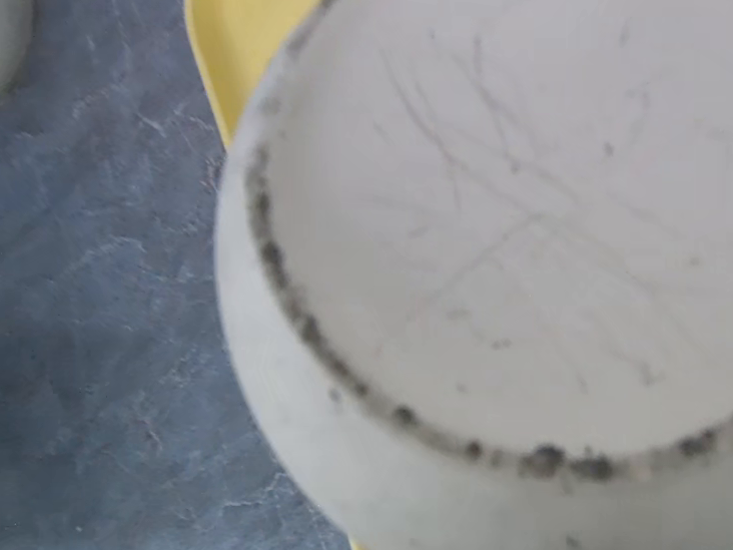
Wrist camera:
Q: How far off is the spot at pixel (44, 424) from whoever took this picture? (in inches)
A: 12.3 inches
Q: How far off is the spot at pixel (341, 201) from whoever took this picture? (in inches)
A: 2.7 inches
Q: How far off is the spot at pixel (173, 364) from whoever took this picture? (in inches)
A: 10.5 inches
